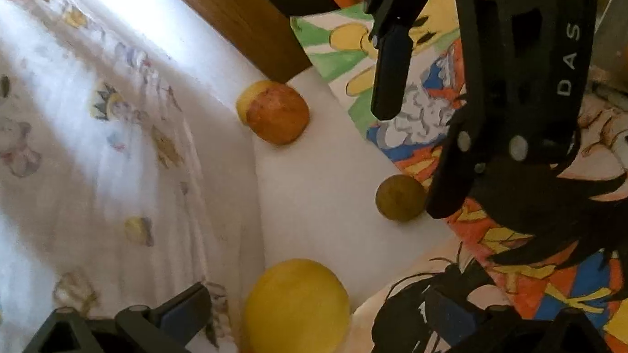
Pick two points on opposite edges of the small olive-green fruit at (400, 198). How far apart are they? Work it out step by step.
Physical span ≈ 2.8 cm
Endpoints: (396, 221), (405, 174)
Span in pixels = √((405 − 396)² + (221 − 174)²) = 48 px
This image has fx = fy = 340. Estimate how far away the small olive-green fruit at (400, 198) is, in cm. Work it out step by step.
Distance = focal length × physical span / span in pixels = 340 × 2.8 / 48 = 19.8 cm
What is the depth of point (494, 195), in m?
0.161
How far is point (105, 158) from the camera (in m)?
0.152
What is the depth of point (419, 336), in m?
0.148
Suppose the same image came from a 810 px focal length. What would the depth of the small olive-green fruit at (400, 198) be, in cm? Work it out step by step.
Distance = focal length × physical span / span in pixels = 810 × 2.8 / 48 = 47.2 cm
